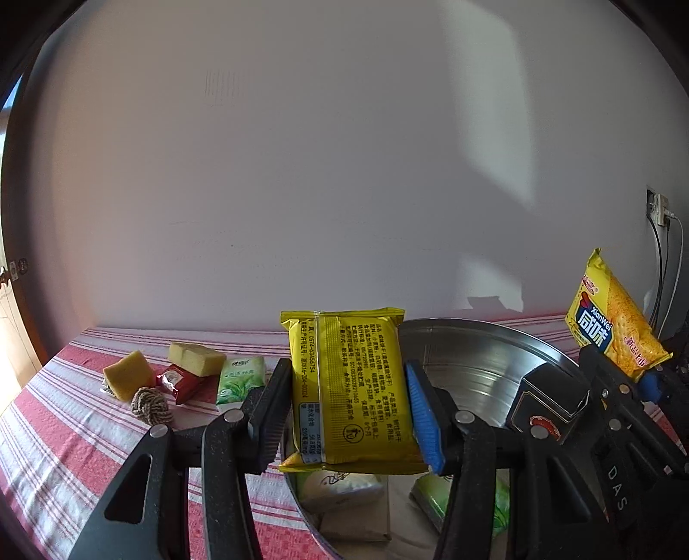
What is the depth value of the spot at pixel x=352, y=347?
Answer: 0.105 metres or so.
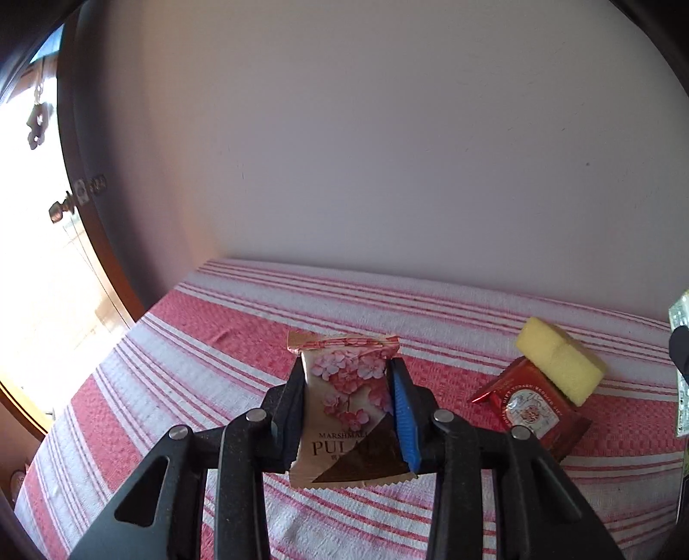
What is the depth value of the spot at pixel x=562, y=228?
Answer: 0.178 metres or so.
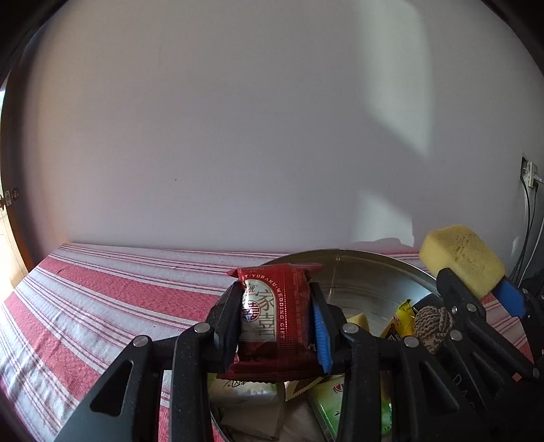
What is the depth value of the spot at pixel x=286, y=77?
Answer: 0.257 metres or so.
